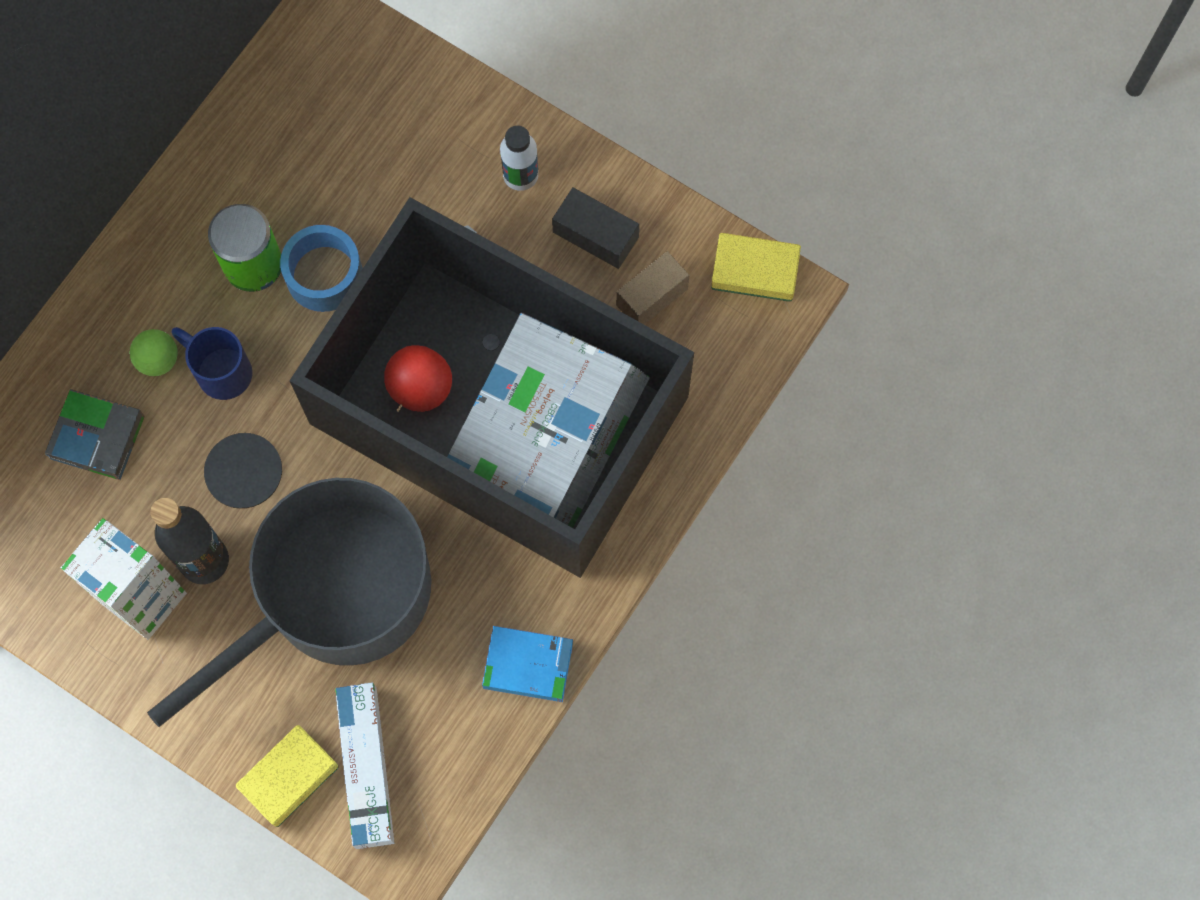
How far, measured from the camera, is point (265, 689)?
2.409 meters

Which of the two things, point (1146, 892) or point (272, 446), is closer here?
point (272, 446)

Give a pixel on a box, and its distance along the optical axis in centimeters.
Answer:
[95,434], 246.4 centimeters

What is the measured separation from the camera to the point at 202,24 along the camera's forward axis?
2.495m

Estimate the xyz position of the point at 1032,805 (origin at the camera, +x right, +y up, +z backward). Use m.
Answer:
(0.626, -0.514, -2.986)

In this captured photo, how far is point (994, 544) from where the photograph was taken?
3094 mm

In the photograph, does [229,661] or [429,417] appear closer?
[229,661]

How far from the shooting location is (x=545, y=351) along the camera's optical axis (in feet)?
7.850

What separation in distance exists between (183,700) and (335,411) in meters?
0.365

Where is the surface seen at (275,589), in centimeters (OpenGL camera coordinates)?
(-38.3, -16.5, -243.8)

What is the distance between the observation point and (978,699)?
3.029 meters

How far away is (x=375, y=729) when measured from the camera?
2355 mm

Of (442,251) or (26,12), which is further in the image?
(442,251)

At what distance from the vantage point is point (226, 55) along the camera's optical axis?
2.603 metres

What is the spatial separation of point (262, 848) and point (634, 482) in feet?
2.992

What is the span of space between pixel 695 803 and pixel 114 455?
1024 mm

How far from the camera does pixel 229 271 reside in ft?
8.161

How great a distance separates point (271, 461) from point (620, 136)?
3.411 ft
